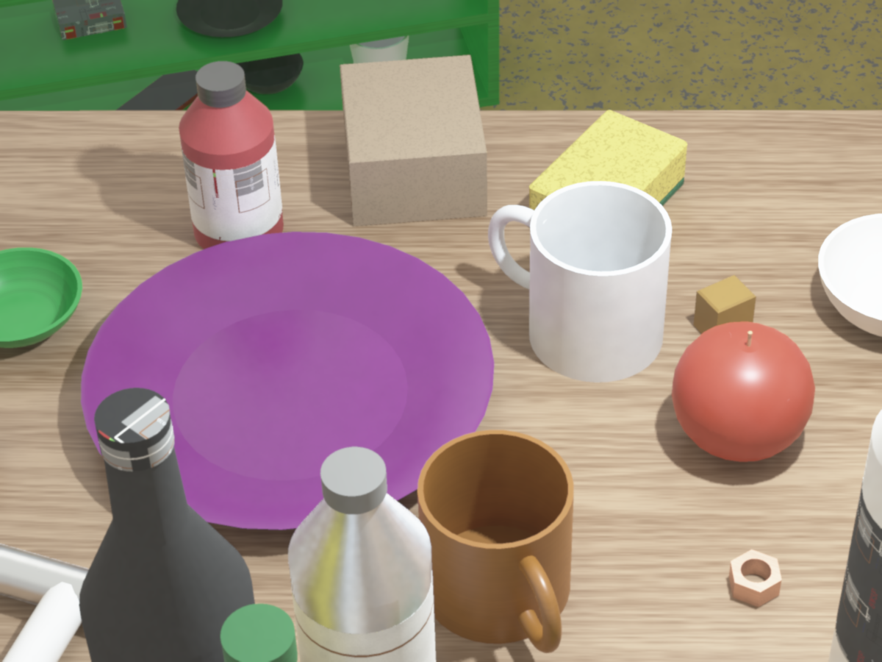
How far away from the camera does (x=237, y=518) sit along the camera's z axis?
113.2 centimetres

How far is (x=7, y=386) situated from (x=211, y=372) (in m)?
0.125

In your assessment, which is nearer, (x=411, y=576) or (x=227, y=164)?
(x=411, y=576)

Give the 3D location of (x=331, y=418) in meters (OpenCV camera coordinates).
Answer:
(-0.065, 0.052, 1.208)

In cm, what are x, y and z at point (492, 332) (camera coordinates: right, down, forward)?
(3.2, 0.1, 126.2)

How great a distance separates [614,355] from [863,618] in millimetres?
272

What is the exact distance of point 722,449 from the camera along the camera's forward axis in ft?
3.774

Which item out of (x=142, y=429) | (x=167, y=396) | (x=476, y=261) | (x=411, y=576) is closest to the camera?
(x=142, y=429)

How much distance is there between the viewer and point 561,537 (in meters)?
1.058

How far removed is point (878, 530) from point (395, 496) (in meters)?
0.296

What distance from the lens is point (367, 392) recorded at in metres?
1.222

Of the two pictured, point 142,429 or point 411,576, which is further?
point 411,576

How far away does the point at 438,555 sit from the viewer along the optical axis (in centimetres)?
106.1

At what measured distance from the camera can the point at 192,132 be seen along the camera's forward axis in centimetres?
126.0

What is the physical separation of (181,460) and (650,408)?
281mm

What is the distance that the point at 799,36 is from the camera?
9.382 feet

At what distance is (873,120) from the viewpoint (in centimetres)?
140.2
